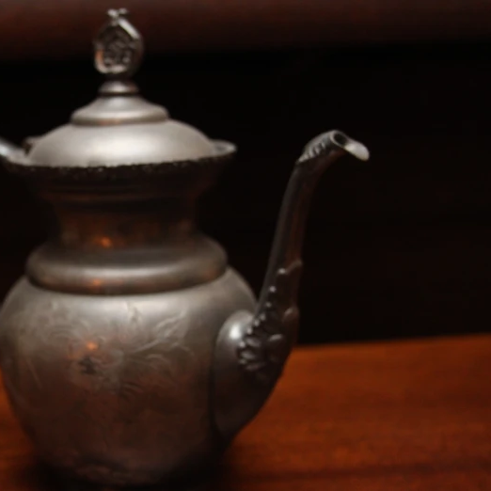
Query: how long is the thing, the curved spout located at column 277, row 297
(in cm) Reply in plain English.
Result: Maybe 15.1 cm.
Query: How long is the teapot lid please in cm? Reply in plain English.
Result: Around 10.7 cm long.
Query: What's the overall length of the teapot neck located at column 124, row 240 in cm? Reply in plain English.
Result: It comes to about 8.8 cm.
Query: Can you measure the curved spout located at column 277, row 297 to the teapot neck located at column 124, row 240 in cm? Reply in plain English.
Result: It comes to 7.8 cm.
